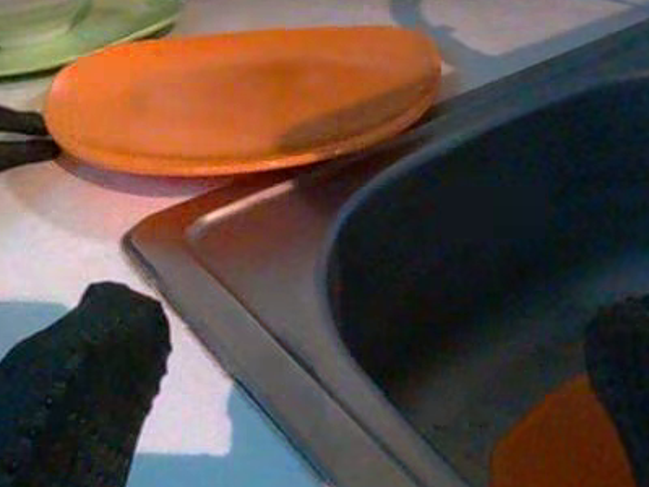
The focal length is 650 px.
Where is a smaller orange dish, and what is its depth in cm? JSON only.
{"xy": [275, 98], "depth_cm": 38.8}
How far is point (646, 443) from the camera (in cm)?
8.8
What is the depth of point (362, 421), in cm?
20.5
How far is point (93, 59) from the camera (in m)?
0.414
